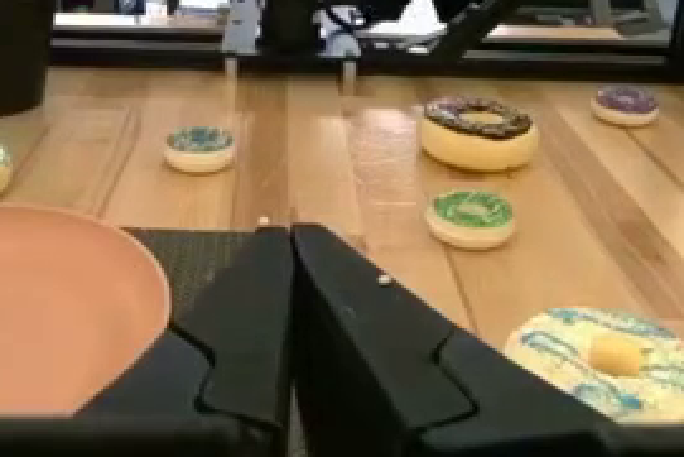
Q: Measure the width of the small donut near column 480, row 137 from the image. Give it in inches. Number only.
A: 3
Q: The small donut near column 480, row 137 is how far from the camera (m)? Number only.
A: 0.55
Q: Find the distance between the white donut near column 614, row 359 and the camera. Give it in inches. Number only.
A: 13
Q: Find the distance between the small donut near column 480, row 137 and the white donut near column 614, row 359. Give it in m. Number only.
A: 0.23
